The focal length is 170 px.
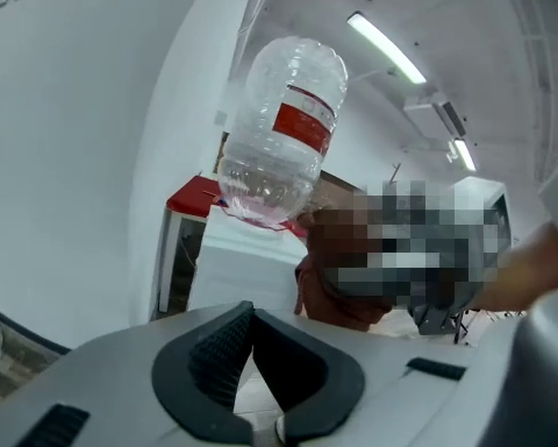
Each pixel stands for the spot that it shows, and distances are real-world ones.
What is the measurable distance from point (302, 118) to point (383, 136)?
13.800 feet

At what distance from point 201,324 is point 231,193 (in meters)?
0.33

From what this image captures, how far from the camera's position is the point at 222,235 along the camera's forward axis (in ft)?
1.13

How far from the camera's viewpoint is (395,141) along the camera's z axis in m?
3.59

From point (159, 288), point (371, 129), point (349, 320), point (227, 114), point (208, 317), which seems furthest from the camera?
point (371, 129)

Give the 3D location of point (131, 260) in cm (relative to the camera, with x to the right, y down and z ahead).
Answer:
(-38.1, 9.7, 35.7)

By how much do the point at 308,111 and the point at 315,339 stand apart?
0.36 m

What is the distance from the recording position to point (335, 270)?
0.521 ft

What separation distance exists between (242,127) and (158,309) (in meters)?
1.13

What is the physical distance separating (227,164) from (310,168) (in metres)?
0.18

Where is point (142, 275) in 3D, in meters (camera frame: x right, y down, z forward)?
(-0.460, 0.179, 0.475)

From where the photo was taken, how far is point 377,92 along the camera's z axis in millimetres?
2932

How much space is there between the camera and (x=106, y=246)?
300 millimetres

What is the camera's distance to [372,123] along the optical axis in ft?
10.66

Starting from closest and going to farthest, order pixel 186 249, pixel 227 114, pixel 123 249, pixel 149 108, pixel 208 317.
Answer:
pixel 208 317 → pixel 149 108 → pixel 123 249 → pixel 186 249 → pixel 227 114

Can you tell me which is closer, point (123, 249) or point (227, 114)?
point (123, 249)

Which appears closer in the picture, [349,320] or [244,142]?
[349,320]

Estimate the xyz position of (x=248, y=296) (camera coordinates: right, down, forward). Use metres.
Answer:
(-0.066, 0.164, 0.371)

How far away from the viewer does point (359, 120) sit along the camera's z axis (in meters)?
3.13

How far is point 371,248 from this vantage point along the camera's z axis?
148 mm

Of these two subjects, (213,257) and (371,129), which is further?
(371,129)

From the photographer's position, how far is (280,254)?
14.97 inches

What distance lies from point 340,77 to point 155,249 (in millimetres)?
849
